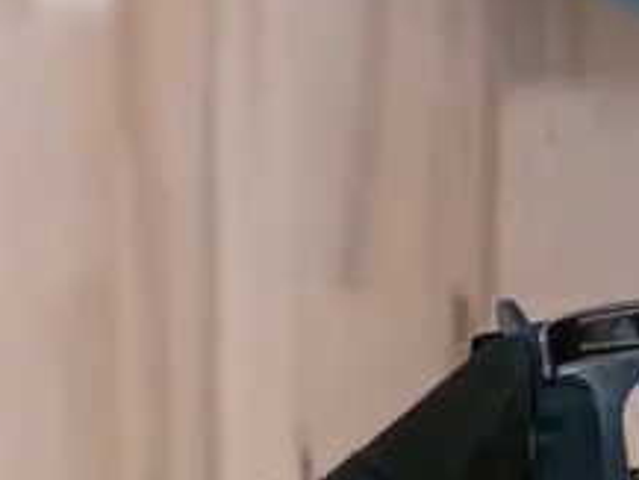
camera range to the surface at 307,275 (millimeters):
247
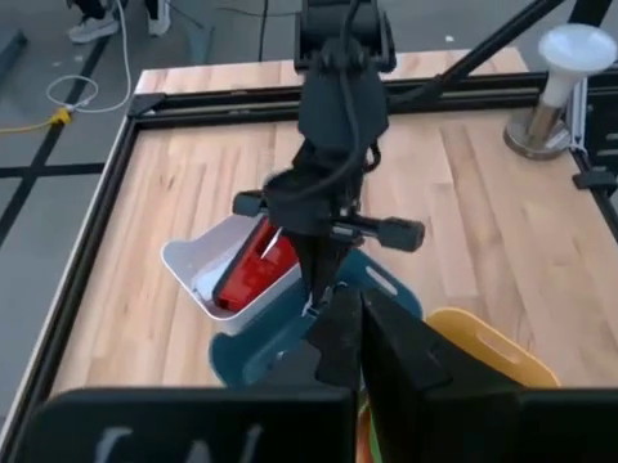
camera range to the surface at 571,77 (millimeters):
550
